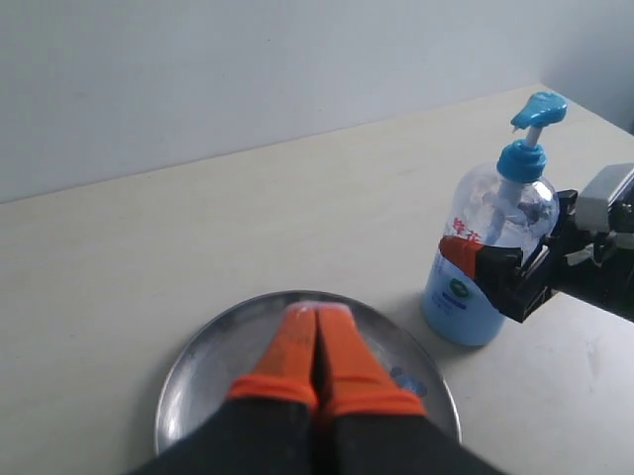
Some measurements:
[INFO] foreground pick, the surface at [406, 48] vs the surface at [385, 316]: The surface at [385, 316].
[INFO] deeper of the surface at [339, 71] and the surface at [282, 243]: The surface at [339, 71].
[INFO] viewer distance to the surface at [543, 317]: 54.7 centimetres.
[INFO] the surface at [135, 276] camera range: 53.3 centimetres.
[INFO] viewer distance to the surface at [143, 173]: 66.9 centimetres.
